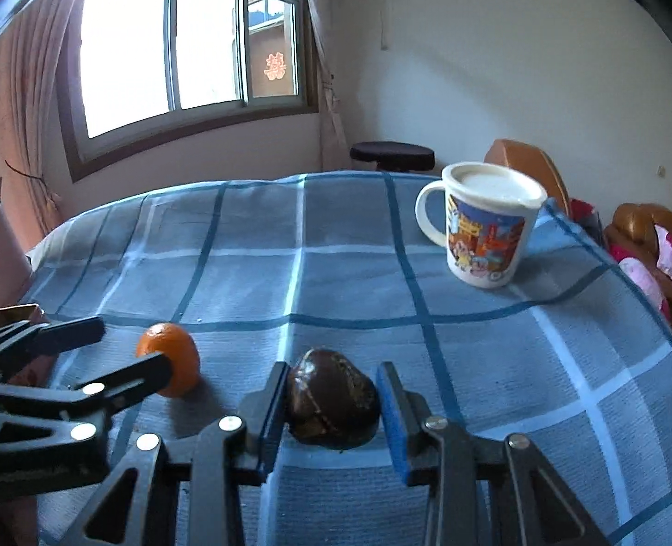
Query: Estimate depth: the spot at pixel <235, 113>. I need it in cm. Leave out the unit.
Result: 141.9
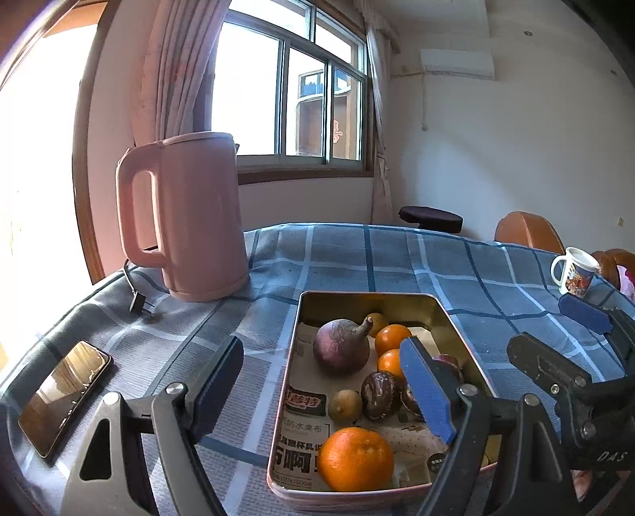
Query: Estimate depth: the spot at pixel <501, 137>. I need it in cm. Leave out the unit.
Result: 161.9
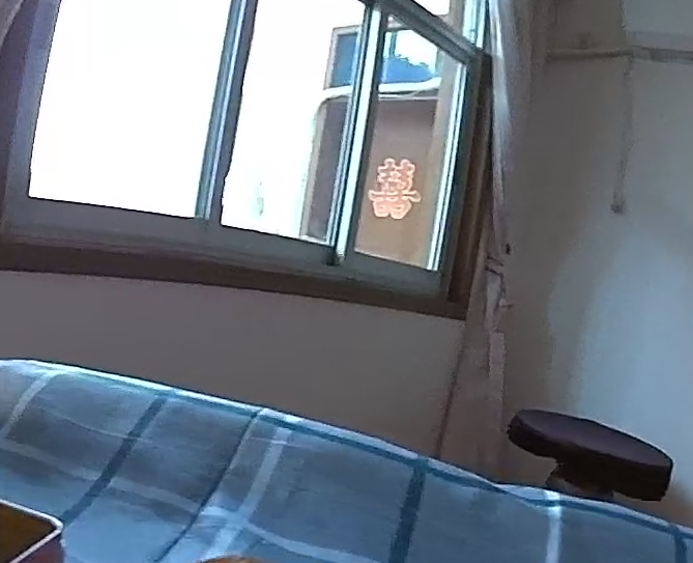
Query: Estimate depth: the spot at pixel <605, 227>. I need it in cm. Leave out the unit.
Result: 250.7
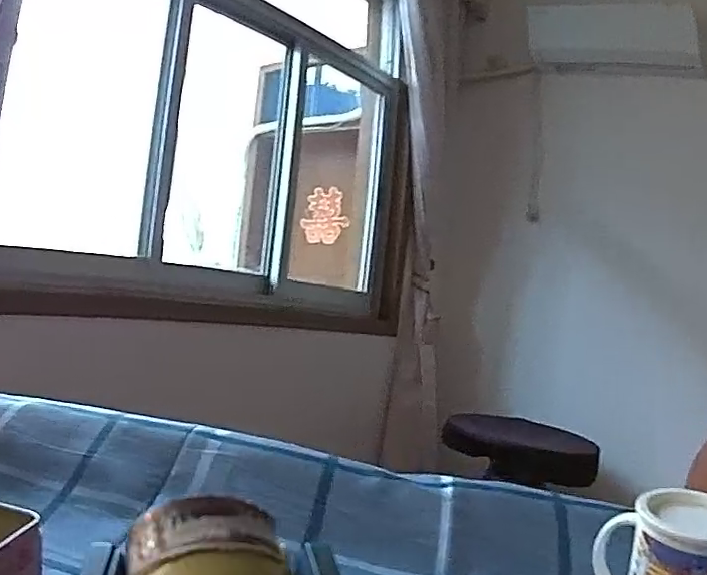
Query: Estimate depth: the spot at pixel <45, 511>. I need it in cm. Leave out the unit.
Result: 41.3
